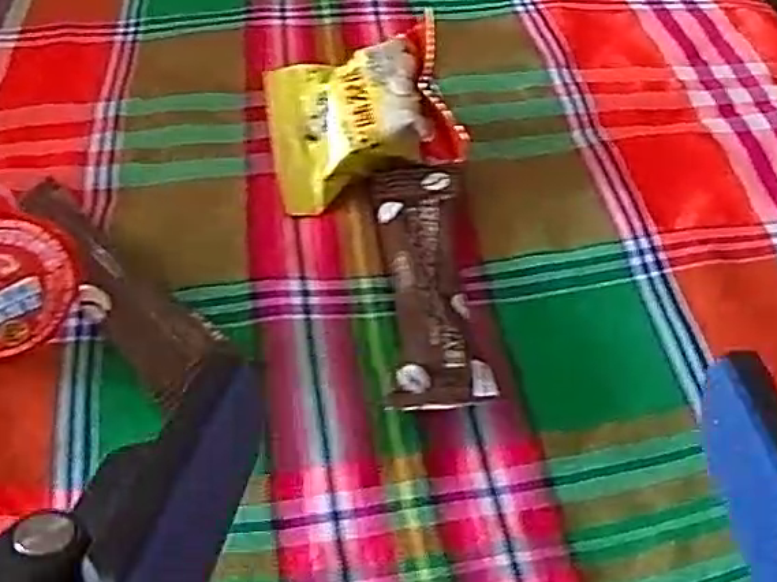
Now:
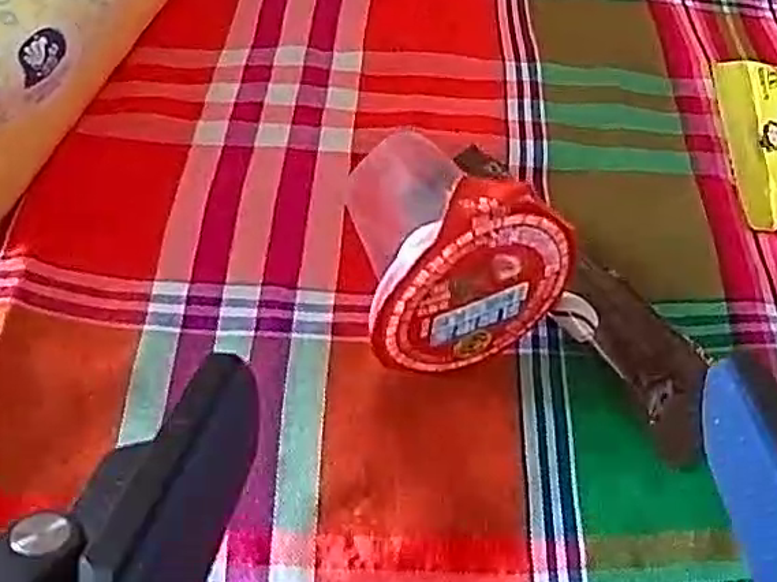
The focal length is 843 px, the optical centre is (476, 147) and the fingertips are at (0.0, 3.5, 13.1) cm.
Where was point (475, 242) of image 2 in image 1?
out of view
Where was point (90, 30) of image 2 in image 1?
out of view
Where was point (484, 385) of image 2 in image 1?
[34, 368]
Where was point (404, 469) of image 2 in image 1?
out of view
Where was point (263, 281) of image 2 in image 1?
out of view
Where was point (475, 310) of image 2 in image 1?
out of view
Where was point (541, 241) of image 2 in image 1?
[27, 240]
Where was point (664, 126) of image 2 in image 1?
[228, 136]
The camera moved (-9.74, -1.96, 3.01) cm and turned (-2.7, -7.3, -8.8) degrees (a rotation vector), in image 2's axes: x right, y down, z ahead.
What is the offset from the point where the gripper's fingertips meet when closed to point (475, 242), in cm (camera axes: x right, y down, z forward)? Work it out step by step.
Same point in image 1: out of view, so can't triangulate
Depth ≈ 15.2 cm
Right of the camera = (x - centre x) · depth / focal length = (475 - 476) · 15.2 / 843 = 0.0 cm
Down from the camera = (y - centre y) · depth / focal length = (242 - 147) · 15.2 / 843 = 1.7 cm
From the fingertips = (right, down, depth) - fingertips = (0.0, 1.7, 15.2) - (0.0, 3.5, 13.1) = (0.0, -1.8, 2.1) cm
Between the fingers? no
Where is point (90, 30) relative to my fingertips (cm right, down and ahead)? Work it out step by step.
Same point in image 1: out of view, so can't triangulate
Depth ≈ 19.4 cm
Right of the camera ≈ -9.7 cm
Down from the camera ≈ -2.9 cm
From the fingertips = (right, down, depth) - fingertips = (-9.7, -2.9, 19.4) - (0.0, 3.5, 13.1) = (-9.7, -6.4, 6.3) cm
Between the fingers? no
